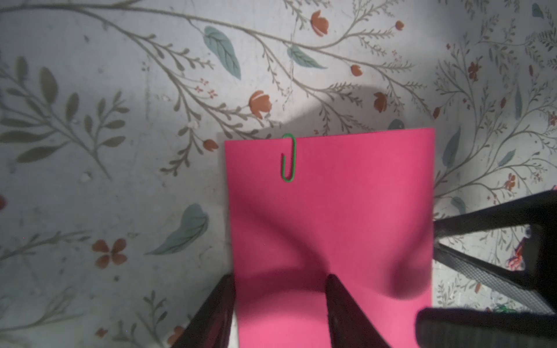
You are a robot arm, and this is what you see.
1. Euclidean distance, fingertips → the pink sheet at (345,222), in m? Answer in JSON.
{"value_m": 0.045}
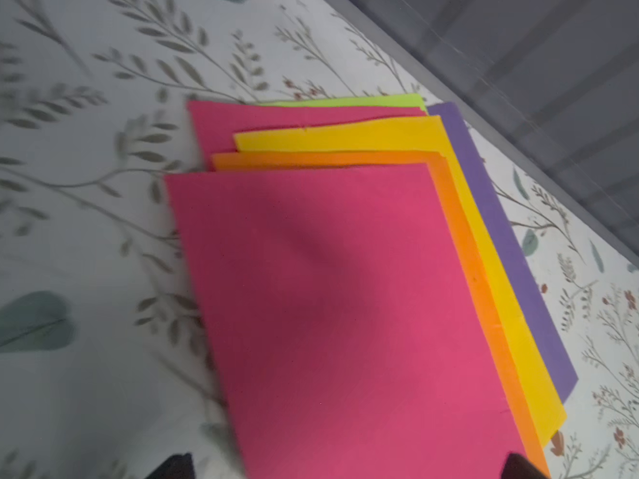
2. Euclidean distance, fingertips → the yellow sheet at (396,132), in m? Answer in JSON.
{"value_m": 0.176}
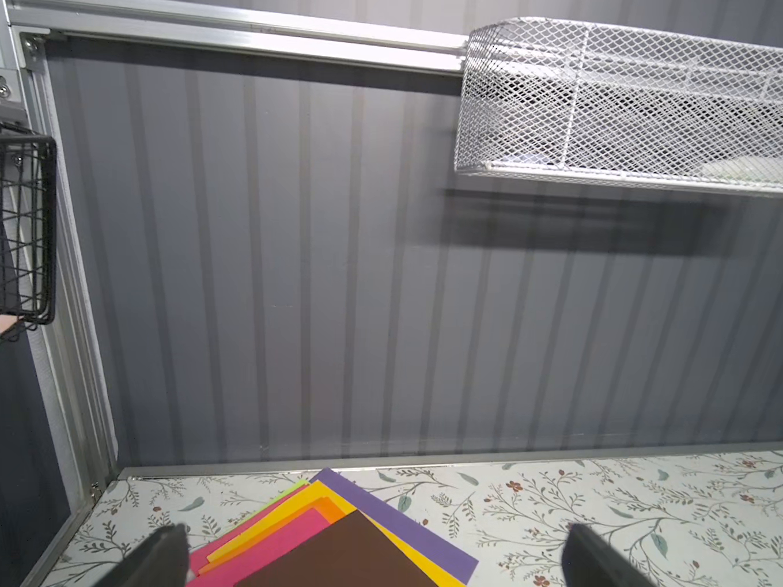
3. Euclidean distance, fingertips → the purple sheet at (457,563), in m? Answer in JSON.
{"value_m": 0.359}
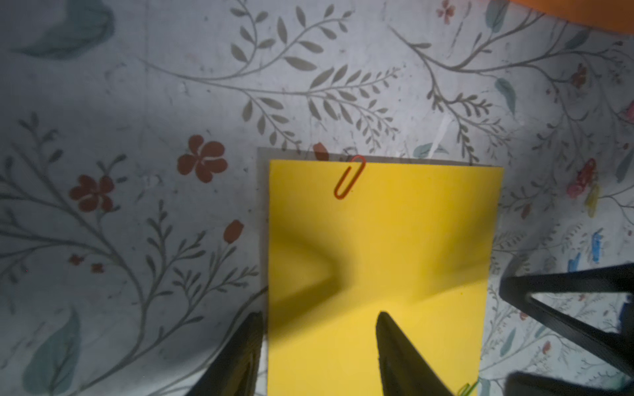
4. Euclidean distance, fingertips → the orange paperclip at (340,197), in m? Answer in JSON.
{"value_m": 0.053}
